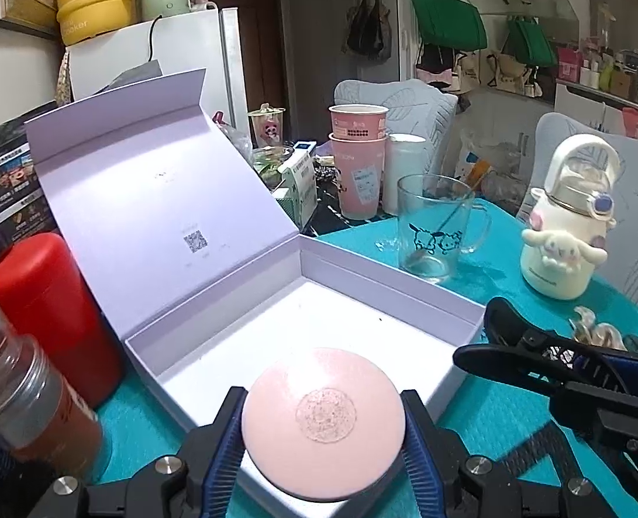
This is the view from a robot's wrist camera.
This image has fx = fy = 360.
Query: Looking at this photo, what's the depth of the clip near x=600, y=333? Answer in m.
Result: 0.260 meters
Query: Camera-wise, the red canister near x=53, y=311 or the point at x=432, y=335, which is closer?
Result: The red canister near x=53, y=311
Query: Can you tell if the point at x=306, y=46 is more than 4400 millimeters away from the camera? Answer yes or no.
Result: No
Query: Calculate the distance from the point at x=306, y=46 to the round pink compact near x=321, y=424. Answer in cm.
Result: 366.5 centimeters
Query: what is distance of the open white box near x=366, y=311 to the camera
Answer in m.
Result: 0.364 meters
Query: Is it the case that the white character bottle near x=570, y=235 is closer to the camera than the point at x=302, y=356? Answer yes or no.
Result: No
